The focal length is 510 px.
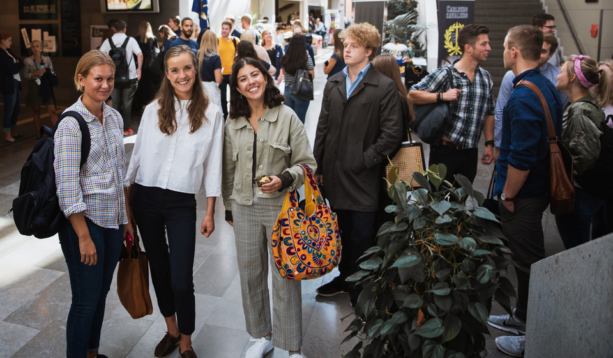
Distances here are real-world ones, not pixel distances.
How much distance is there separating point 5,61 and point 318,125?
6369 mm

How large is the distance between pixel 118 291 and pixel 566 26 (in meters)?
11.1

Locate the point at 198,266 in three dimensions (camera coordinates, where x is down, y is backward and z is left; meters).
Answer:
(0.73, -4.24, 0.90)

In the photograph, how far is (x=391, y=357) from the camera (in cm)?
210

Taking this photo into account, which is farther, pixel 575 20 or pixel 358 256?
pixel 575 20

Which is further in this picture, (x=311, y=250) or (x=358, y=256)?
(x=358, y=256)

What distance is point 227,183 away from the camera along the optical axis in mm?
2977

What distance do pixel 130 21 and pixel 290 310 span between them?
10.2 m

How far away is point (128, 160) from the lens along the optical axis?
719 centimetres

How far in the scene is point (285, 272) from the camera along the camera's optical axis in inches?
105

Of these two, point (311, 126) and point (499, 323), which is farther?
point (311, 126)

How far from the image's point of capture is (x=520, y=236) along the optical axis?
3.07 meters

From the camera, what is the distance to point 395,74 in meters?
3.72

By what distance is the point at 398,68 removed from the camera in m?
3.74

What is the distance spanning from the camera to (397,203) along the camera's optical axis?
214 cm

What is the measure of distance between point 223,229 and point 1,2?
10294 mm

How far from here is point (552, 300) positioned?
2.04 m

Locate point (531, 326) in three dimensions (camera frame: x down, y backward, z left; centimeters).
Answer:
(66, -226, -101)

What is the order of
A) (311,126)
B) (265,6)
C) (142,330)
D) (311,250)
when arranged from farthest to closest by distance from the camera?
1. (265,6)
2. (311,126)
3. (142,330)
4. (311,250)

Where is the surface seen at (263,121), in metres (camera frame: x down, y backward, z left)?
(-0.32, -2.82, 0.24)

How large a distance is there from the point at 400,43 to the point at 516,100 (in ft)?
26.9

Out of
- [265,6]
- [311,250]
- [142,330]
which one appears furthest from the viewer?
[265,6]

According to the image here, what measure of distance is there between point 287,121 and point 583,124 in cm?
191
